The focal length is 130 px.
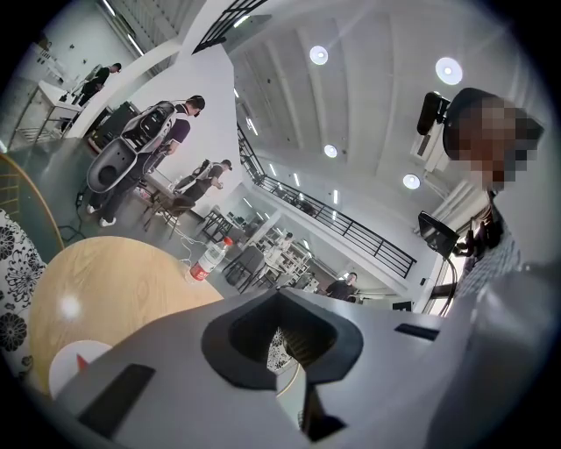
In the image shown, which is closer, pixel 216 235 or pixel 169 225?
pixel 169 225

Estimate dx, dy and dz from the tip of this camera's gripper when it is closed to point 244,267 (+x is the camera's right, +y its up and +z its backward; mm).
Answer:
(-574, -652, -1984)

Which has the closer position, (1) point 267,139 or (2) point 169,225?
(2) point 169,225

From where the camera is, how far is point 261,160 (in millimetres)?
6302

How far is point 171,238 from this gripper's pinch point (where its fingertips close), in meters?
2.357

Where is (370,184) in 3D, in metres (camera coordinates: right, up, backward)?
(3.308, 1.437, -4.097)

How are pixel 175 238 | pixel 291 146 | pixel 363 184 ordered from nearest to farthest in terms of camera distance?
pixel 175 238 < pixel 363 184 < pixel 291 146

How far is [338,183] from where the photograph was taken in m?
4.947

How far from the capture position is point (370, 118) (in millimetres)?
2865

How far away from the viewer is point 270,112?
4.474 metres

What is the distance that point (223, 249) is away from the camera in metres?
0.428

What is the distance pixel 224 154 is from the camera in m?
3.262

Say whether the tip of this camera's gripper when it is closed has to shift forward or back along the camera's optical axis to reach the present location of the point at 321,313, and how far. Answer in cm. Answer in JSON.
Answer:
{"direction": "back", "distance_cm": 4.4}

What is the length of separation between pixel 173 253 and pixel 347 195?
5.615m

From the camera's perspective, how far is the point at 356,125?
331.3 cm

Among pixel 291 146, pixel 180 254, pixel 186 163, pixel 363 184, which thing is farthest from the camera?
pixel 291 146

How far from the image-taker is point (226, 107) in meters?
2.527

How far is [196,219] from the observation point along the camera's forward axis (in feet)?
11.704

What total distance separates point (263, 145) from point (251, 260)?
587.5 centimetres

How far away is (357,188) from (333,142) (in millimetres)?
1943

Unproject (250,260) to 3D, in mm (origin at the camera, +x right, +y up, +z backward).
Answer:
(-464, -588, -2116)

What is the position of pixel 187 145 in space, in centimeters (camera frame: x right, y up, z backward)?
(-202.4, 176.5, -233.4)

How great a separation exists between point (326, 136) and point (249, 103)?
11.504 feet

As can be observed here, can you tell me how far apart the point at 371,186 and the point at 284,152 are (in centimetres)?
399.2

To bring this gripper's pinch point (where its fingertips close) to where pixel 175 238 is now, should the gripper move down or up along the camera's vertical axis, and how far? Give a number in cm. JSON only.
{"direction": "down", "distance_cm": 17.3}

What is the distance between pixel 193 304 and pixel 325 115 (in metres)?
5.492

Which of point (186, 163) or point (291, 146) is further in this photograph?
point (291, 146)
